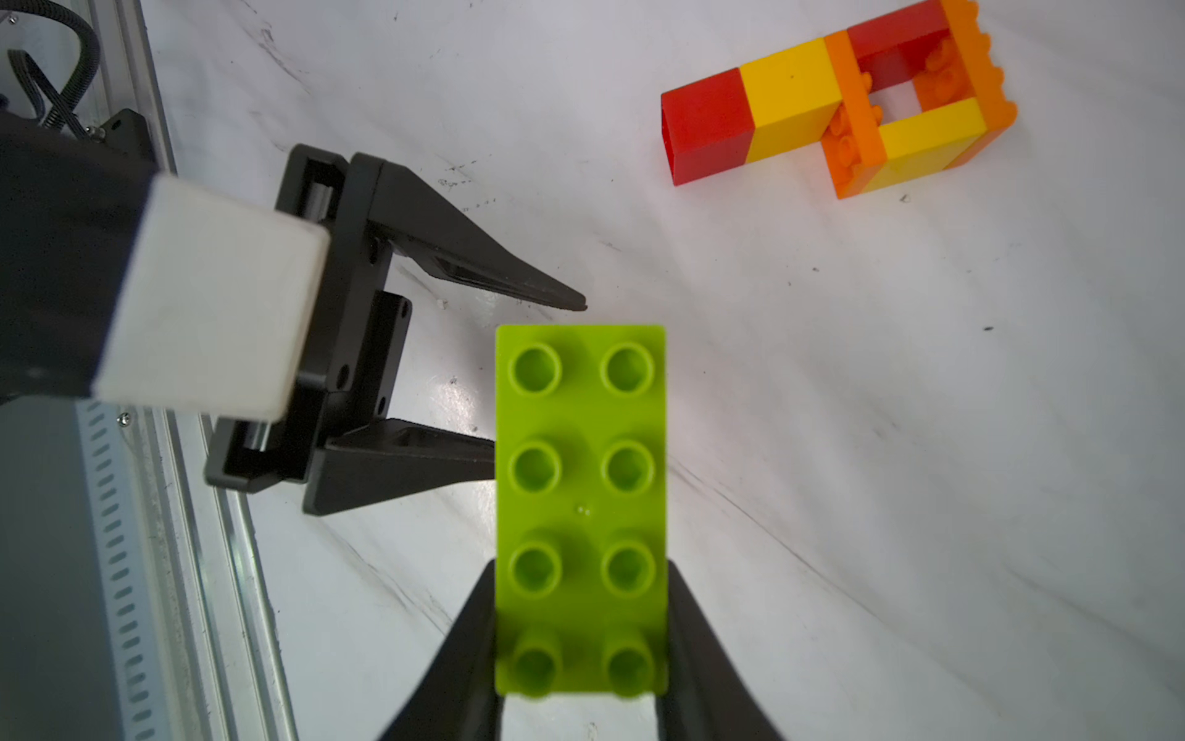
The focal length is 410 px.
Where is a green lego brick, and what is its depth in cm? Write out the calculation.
Location: (582, 379)
Edges: (497, 511), (665, 511)
Size in the image = 665 − 497 = 168 px
Actual size ≈ 3.1 cm
Distance = focal length × actual size ÷ size in the image = 410 × 3.1 ÷ 168 = 7.6 cm
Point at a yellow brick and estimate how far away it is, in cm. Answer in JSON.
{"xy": [792, 86], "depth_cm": 19.4}
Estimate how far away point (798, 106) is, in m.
0.192
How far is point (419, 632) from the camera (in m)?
0.239
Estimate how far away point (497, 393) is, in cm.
7.8
